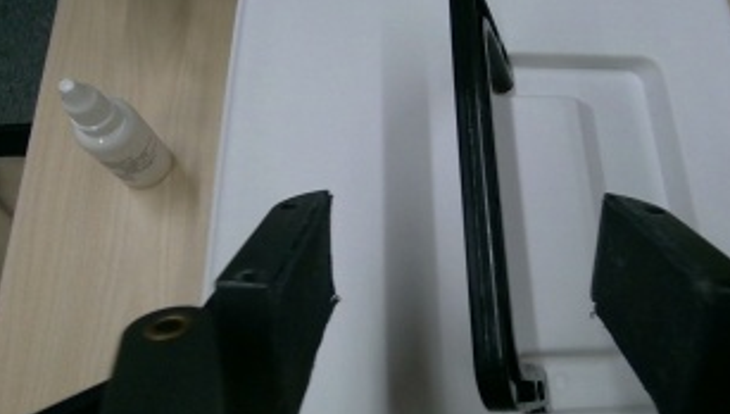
Between the lid @ [336, 93] and point [300, 293], the nearer to the camera turns out to be point [300, 293].
Of point [3, 79] and the handle @ [476, 191], the one farther from the camera is point [3, 79].
A string stretched from the lid @ [336, 93] to the handle @ [476, 191] would measure 6.6 centimeters.
In camera coordinates, point [172, 8] has a depth of 35.1 centimeters.
The scene depth at point [671, 243] is 7.4 centimeters.
